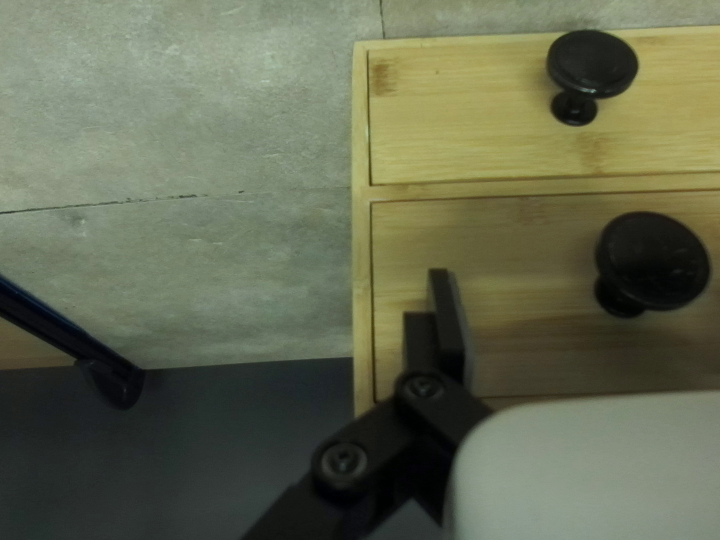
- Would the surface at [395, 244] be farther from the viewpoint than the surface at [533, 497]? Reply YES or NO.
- YES
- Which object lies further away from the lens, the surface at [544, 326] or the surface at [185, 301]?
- The surface at [185, 301]
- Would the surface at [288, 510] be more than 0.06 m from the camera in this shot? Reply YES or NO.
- YES
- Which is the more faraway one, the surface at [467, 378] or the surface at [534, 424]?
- The surface at [467, 378]
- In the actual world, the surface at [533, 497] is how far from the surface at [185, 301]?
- 0.432 m
